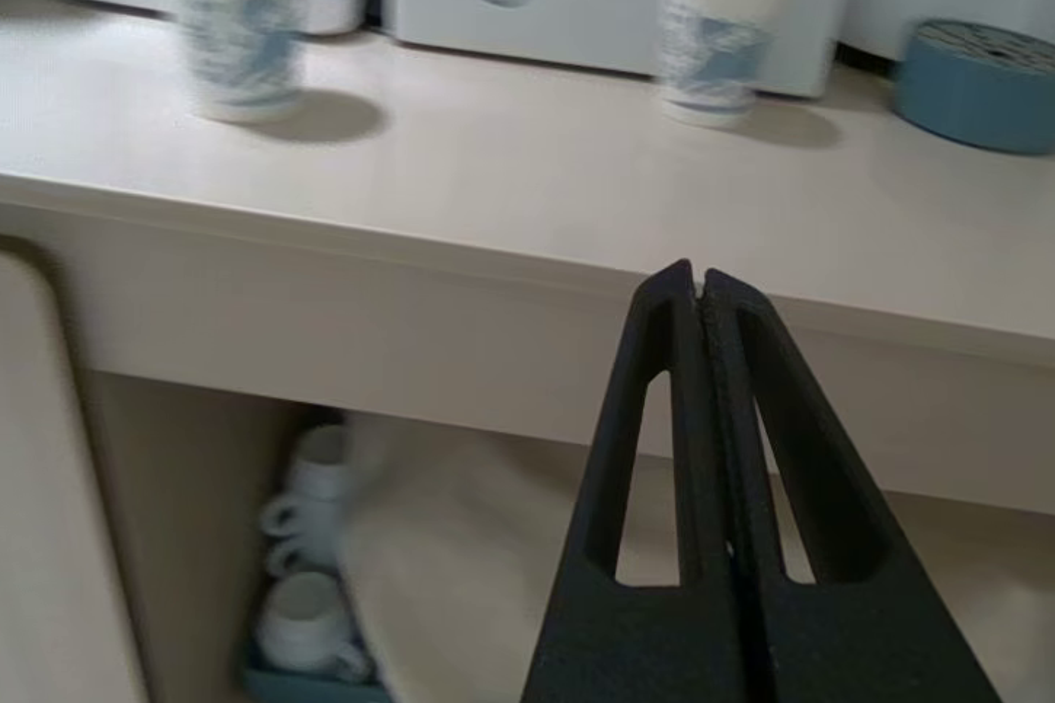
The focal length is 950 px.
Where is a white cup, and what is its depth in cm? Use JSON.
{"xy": [307, 628], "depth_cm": 72.1}
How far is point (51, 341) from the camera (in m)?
0.435
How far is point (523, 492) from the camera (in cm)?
70.8
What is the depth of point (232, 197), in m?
0.408
